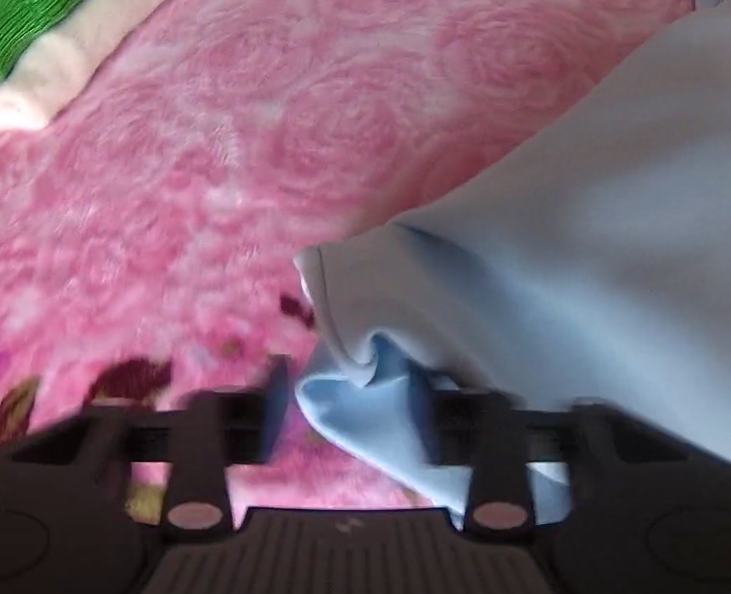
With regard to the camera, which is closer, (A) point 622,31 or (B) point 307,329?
(B) point 307,329

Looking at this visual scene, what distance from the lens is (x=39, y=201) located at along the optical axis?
0.944 feet

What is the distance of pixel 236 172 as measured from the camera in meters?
0.277

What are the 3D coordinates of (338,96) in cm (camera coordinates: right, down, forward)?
(-1.6, -12.3, 30.8)

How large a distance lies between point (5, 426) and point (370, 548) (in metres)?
0.241

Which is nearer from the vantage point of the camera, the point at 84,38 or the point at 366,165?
the point at 366,165

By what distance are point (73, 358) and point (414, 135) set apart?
218mm

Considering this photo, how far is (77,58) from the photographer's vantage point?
1.074 ft

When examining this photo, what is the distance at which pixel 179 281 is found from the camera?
0.245 meters

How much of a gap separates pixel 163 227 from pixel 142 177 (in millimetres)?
45

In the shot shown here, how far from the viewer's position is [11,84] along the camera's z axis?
29.9 centimetres

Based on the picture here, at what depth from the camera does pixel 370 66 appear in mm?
321

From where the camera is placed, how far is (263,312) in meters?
0.232

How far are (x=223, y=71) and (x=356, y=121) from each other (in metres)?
0.112

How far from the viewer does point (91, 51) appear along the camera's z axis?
0.335 meters

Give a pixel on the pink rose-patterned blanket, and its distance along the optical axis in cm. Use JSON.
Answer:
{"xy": [323, 40], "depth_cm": 34.1}

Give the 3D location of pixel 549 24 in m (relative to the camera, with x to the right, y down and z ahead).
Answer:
(0.136, -0.194, 0.328)

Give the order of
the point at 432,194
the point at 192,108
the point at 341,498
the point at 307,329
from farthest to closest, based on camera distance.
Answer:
the point at 192,108 > the point at 432,194 > the point at 307,329 > the point at 341,498

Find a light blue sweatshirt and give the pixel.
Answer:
(673,214)
